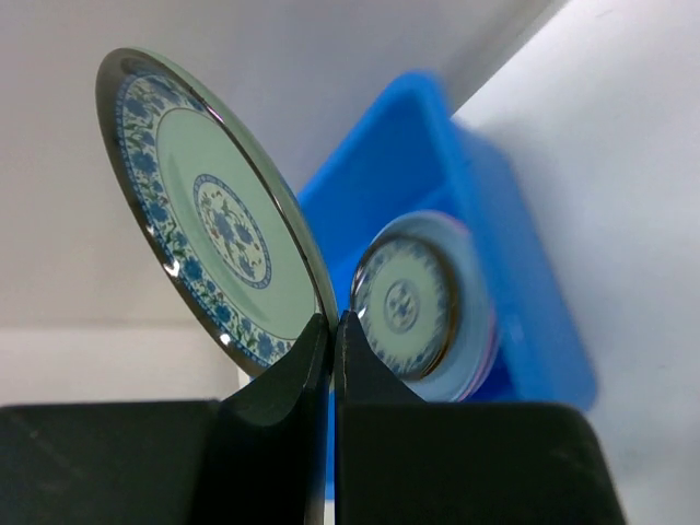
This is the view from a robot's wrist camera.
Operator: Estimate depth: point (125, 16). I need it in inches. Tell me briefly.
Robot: About 12.8 in.
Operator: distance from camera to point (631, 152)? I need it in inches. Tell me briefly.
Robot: Depth: 12.5 in.
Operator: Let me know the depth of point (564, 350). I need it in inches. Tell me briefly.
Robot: Close to 11.4 in.
